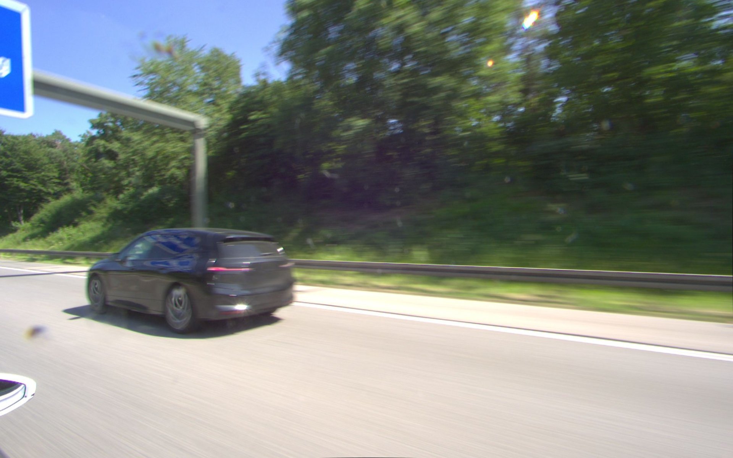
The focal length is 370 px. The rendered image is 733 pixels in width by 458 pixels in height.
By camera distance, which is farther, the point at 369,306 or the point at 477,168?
the point at 477,168

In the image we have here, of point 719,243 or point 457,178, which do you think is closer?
point 719,243

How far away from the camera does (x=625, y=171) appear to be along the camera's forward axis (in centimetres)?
1473

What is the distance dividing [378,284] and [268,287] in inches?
264

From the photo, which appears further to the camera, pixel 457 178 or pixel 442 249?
pixel 457 178

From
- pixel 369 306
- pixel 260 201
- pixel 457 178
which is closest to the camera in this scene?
pixel 369 306

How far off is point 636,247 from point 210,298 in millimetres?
12236

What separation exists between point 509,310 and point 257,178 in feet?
75.9

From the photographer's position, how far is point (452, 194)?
18.7m

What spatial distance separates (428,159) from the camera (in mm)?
21163

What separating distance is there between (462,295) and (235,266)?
6.27 meters

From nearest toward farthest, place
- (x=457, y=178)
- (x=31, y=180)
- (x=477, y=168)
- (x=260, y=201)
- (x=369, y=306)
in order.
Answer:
(x=369, y=306)
(x=457, y=178)
(x=477, y=168)
(x=260, y=201)
(x=31, y=180)

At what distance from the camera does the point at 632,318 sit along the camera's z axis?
23.9 feet

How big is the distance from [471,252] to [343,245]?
629 centimetres

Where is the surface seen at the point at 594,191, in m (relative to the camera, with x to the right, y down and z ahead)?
(8.73, -1.63, 14.36)

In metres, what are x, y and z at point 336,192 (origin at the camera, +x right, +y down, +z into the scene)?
(-1.75, -2.45, 21.86)

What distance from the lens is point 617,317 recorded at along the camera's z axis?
7298 mm

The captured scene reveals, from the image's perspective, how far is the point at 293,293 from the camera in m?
5.40

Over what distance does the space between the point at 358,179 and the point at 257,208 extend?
8470 millimetres

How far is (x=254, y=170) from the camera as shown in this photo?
1066 inches

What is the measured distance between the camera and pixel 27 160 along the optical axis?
1985 inches

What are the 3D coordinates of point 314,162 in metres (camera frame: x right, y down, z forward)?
(-3.65, -4.89, 25.86)

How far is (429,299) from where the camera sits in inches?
374
